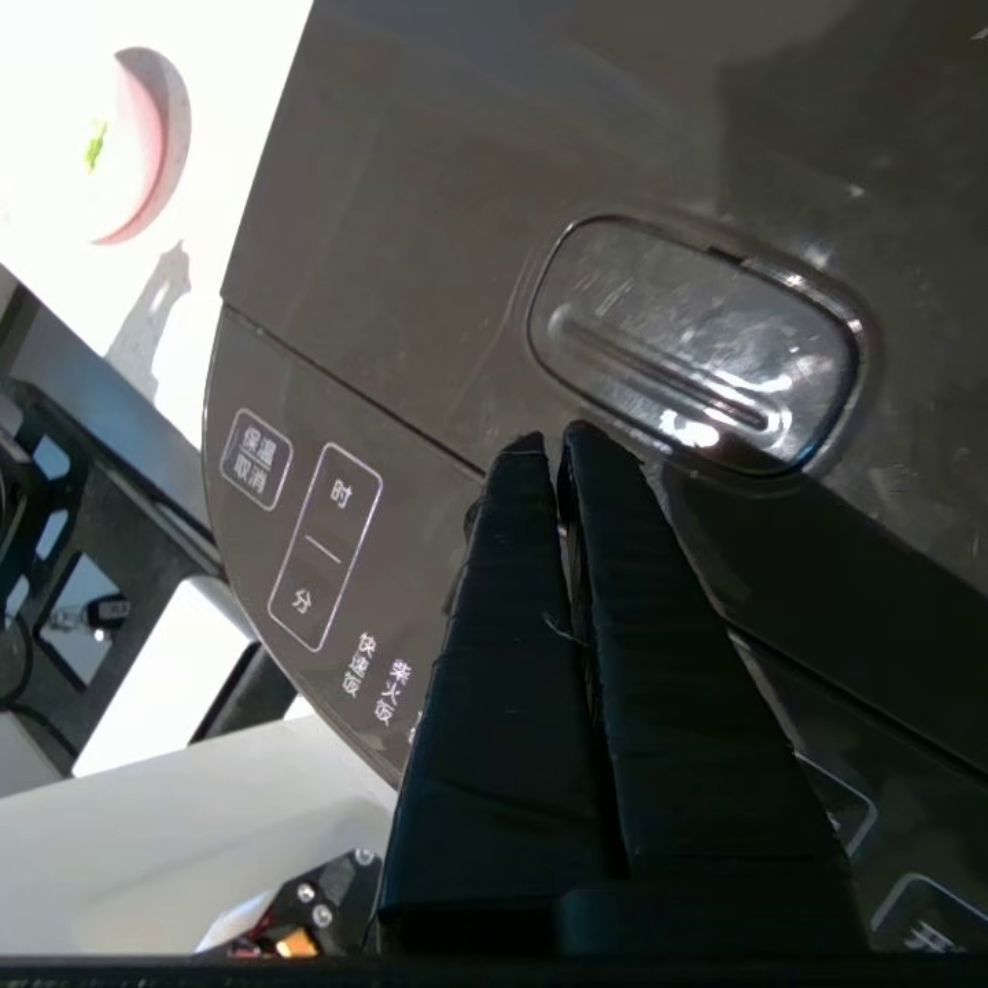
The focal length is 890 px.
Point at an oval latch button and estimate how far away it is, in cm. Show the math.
Position in the image: (693, 345)
Endpoints: (648, 431), (732, 261)
Apparent span = sqrt((732 - 648)**2 + (431 - 261)**2) = 190 px
Actual span ~ 3.0 cm
Distance = focal length * actual span / apparent span = 890 * 3.0 / 190 = 14.1 cm
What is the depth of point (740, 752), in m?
0.080
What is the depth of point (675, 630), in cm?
9.6
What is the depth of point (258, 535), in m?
0.212
